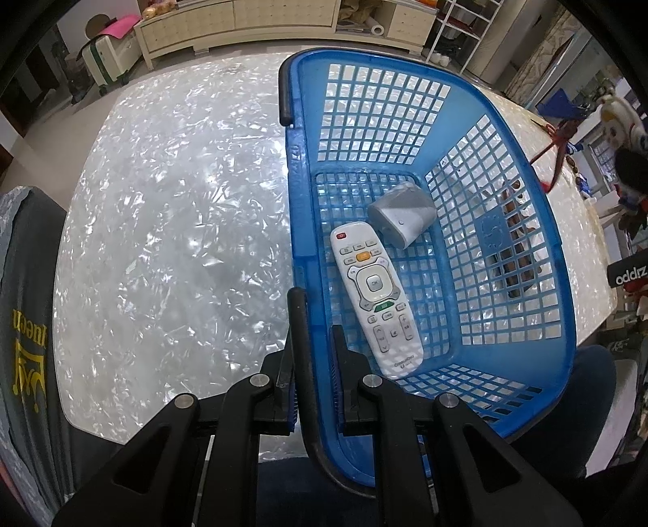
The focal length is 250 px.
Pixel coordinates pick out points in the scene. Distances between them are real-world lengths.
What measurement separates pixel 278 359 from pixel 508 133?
0.23 metres

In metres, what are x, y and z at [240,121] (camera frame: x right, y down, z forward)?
(-0.104, -0.194, 0.273)

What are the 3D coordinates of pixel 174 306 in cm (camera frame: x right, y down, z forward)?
(-14.1, 3.6, 21.1)

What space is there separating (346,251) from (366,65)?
159 mm

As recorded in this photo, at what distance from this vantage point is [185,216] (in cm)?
23.4

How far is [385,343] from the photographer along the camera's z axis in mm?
189

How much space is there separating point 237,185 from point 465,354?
0.975 feet

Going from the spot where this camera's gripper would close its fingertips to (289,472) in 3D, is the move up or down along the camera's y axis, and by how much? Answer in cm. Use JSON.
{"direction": "down", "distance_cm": 15.6}

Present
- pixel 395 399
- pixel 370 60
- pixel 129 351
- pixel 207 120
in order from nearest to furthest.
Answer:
1. pixel 395 399
2. pixel 370 60
3. pixel 129 351
4. pixel 207 120

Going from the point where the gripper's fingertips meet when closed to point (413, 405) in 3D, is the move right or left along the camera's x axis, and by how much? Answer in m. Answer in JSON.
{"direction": "right", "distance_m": 0.031}

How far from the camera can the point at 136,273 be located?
0.698ft

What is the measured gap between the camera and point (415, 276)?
0.765 feet

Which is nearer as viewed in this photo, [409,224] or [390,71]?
[390,71]

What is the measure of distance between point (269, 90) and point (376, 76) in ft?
0.69

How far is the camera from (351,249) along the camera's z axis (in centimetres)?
21.1

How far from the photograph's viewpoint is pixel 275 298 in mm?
223

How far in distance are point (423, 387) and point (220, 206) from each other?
0.26m

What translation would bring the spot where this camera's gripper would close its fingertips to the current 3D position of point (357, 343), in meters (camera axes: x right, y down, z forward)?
(0.033, 0.030, 0.079)

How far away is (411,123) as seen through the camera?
0.666 feet

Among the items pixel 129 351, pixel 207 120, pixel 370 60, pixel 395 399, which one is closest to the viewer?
pixel 395 399

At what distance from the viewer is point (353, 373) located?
3.20 inches

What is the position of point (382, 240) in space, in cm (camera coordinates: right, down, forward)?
(6.1, -2.8, 23.7)

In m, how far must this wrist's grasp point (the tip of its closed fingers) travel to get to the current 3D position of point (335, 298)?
0.09

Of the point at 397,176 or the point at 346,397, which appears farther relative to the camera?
the point at 397,176

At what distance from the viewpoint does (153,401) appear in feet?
0.60

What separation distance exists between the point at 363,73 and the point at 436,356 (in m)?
0.27

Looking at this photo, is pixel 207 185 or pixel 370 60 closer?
pixel 370 60
